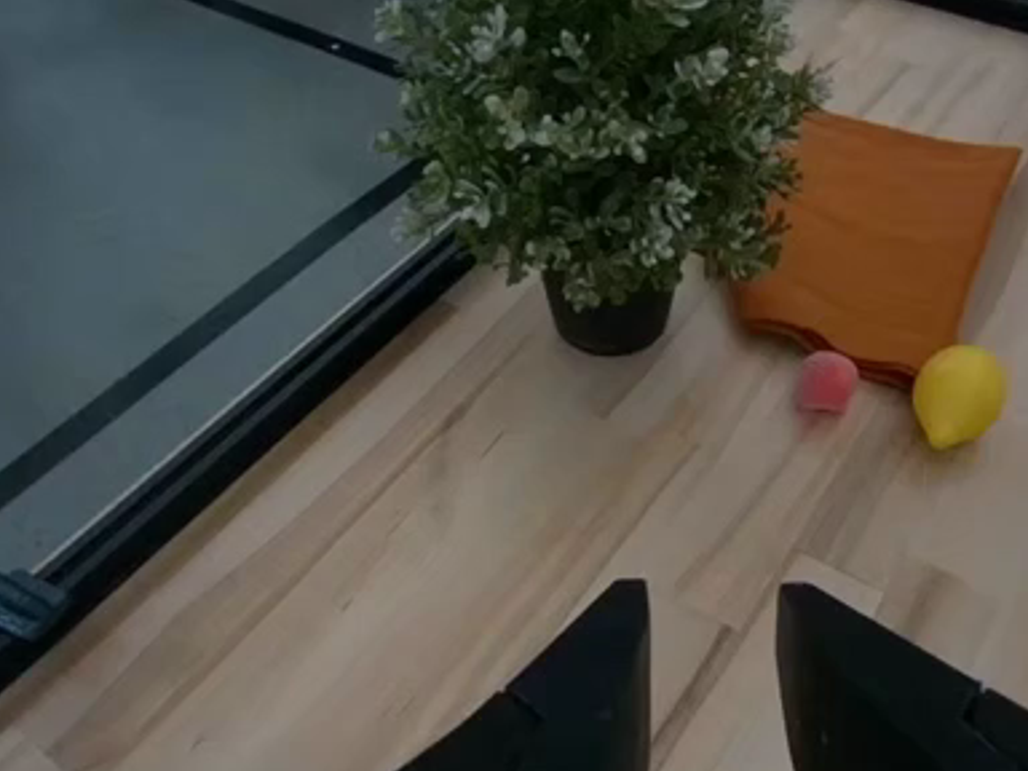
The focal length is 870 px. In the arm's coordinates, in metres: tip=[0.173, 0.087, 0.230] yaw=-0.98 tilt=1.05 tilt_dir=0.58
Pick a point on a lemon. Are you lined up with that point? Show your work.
Lemon: pixel (959, 392)
Going straight down, the gripper lands: below the image
Gap right in the image ≈ 0.147 m
Gap up in the image ≈ 0.244 m
Image right, in the arm's axes = (cos(yaw), sin(yaw)) = (cos(-0.98), sin(-0.98)) = (0.557, -0.830)
Image up, in the arm's axes = (-sin(yaw), cos(yaw)) = (0.830, 0.557)
Move = gap right × image right + gap up × image up = 0.147 × (0.557, -0.830) + 0.244 × (0.830, 0.557) = (0.284, 0.014) m
Target = tip + move = (0.173, 0.087) + (0.284, 0.014) = (0.457, 0.101) m
Distance to move = √(0.284² + 0.014²) = 0.284 m
Lined up (within 0.02 m)? 0.284 ≥ 0.02, so no
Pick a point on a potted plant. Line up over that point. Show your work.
Potted plant: pixel (598, 113)
Going straight down, the gripper lands: below the image
Gap right in the image ≈ -0.024 m
Gap up in the image ≈ 0.257 m
Image right, in the arm's axes = (cos(yaw), sin(yaw)) = (cos(-0.98), sin(-0.98)) = (0.557, -0.830)
Image up, in the arm's axes = (-sin(yaw), cos(yaw)) = (0.830, 0.557)
Move = gap right × image right + gap up × image up = -0.024 × (0.557, -0.830) + 0.257 × (0.830, 0.557) = (0.200, 0.163) m
Target = tip + move = (0.173, 0.087) + (0.200, 0.163) = (0.373, 0.250) m
Distance to move = √(0.200² + 0.163²) = 0.258 m
Already lined up (within 0.02 m)? 0.258 ≥ 0.02, so no
